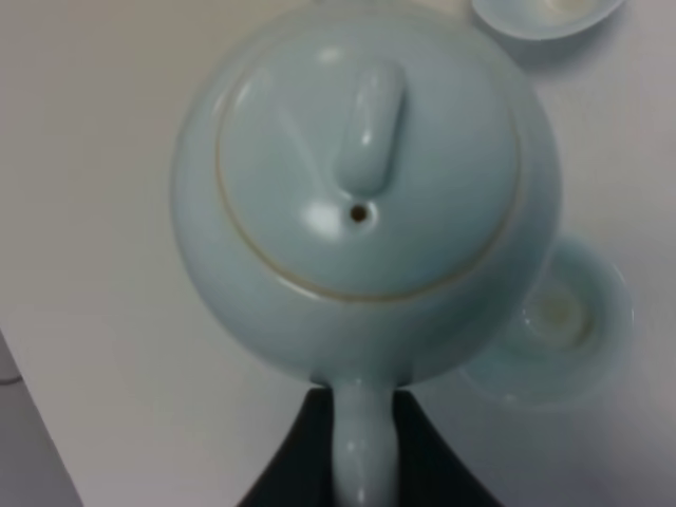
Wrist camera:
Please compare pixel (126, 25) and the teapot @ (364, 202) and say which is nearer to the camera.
The teapot @ (364, 202).
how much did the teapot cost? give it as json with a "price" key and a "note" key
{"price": null, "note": "can't tell the price from a photo"}
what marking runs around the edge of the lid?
a thin brownish ring
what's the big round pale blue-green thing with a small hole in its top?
a teapot
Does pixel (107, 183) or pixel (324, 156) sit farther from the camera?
Pixel (107, 183).
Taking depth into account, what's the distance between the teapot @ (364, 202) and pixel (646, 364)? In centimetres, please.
18.0 centimeters.
